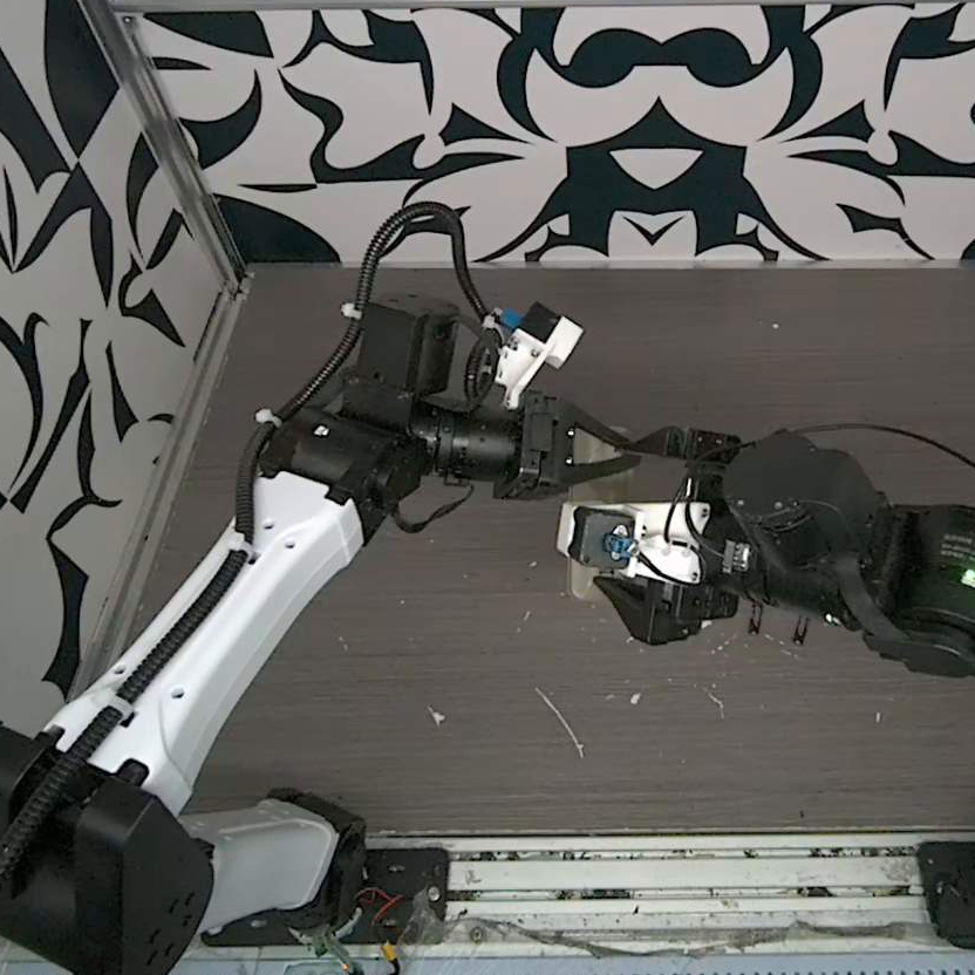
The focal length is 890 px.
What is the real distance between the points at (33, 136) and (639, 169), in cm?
67.2
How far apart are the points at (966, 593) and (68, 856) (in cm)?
43.1
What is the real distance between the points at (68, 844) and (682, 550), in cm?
32.6
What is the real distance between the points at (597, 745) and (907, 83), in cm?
82.1
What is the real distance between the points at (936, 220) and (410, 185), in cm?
71.6
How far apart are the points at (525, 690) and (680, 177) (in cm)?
66.3
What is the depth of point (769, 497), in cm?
45.2
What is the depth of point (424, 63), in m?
1.043
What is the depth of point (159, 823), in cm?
40.8
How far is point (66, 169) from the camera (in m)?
0.925
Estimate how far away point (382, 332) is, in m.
0.587
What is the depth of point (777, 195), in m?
1.194
